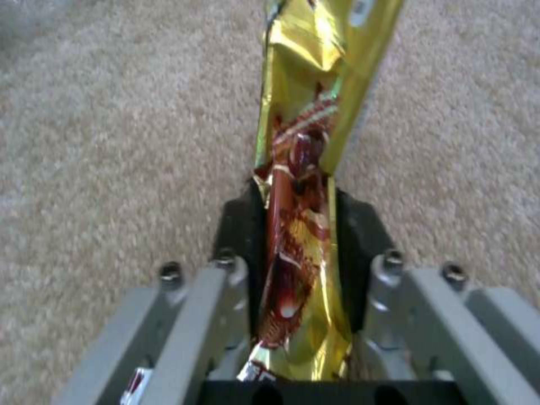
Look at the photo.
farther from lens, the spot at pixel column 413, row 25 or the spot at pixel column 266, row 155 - The spot at pixel column 413, row 25
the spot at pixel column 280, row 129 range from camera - 11cm
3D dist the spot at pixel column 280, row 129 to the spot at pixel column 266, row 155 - 1cm
